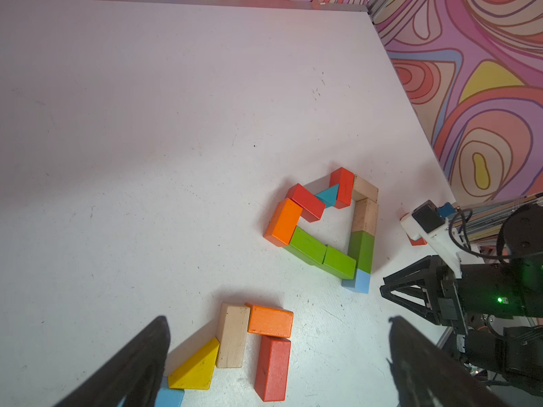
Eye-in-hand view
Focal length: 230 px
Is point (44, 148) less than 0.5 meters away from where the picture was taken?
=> Yes
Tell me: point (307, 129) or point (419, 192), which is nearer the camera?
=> Point (307, 129) sits closer.
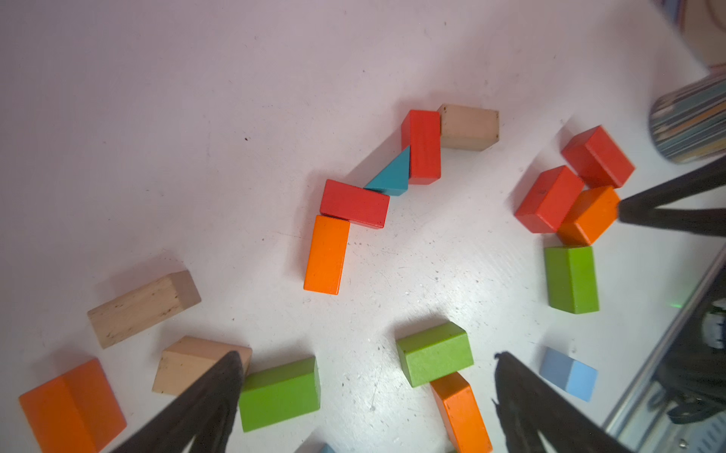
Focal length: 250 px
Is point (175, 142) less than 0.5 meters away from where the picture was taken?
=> Yes
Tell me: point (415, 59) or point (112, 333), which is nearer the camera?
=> Point (112, 333) sits closer.
